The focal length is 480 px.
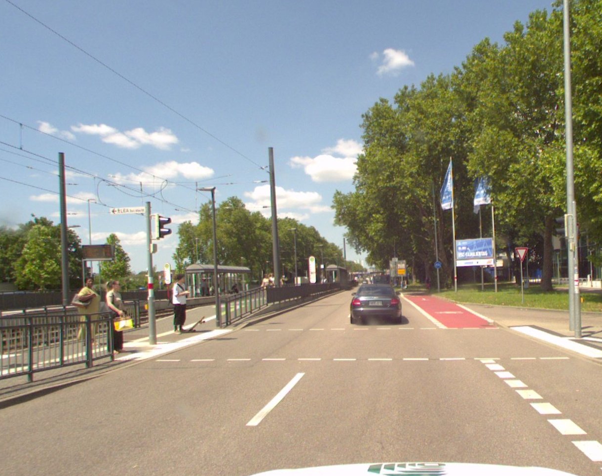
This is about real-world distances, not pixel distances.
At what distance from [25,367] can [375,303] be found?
9494mm

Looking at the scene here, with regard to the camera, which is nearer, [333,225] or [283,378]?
[283,378]

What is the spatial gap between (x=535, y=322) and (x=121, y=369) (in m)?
12.2

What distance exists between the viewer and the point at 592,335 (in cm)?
1099

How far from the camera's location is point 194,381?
7687mm

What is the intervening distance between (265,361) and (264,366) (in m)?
0.42

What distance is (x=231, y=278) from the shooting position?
61053 mm

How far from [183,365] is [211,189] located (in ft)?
28.8

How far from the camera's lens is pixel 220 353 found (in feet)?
35.2

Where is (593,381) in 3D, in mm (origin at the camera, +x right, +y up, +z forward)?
(4233, -2045, 6130)

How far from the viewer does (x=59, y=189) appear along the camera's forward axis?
1184 inches

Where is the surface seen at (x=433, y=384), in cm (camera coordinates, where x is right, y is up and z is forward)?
(192, -209, 657)

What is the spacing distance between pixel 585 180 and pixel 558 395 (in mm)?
16968

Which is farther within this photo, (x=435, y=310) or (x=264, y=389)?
(x=435, y=310)

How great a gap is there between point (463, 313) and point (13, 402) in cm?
1707

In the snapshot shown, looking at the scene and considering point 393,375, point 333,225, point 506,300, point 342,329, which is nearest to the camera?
point 393,375

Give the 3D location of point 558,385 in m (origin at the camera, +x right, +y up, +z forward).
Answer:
(3.60, -2.04, 6.02)

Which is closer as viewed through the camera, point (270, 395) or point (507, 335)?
point (270, 395)

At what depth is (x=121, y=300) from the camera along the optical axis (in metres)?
11.5

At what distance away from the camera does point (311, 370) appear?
8065mm

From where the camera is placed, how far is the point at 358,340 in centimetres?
1194

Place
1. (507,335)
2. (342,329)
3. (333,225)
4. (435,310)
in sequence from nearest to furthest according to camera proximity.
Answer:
(507,335) < (342,329) < (435,310) < (333,225)

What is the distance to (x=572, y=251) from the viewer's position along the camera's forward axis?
12.6m
